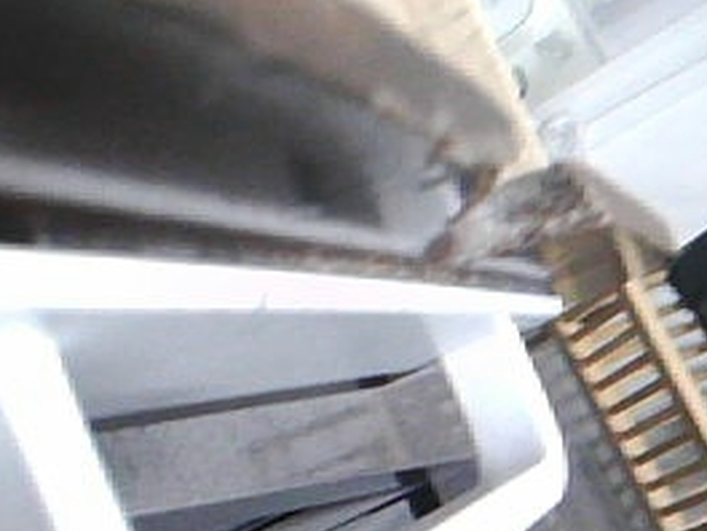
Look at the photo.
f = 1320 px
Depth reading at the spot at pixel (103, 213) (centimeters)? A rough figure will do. 9
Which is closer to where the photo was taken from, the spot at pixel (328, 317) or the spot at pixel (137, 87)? spot at pixel (137, 87)
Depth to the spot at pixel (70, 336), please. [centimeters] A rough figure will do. 9
